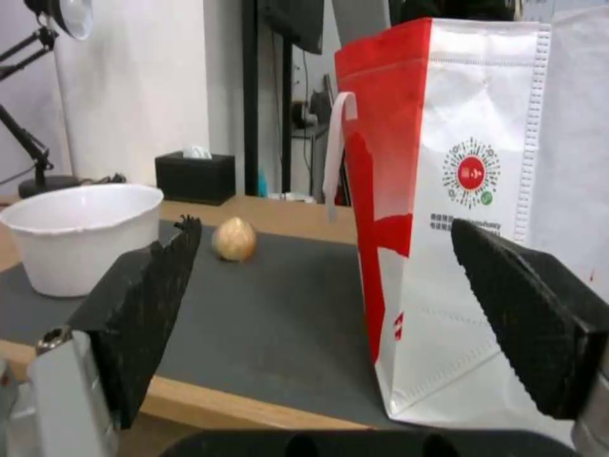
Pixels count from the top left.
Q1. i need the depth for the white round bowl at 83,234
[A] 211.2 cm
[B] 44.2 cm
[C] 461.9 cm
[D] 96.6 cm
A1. B

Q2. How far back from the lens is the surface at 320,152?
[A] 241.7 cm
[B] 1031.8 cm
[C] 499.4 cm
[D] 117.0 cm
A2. A

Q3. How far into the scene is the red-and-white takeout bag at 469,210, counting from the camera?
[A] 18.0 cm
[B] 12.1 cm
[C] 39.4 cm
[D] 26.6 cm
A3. D

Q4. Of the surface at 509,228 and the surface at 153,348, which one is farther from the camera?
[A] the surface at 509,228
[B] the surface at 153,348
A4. A

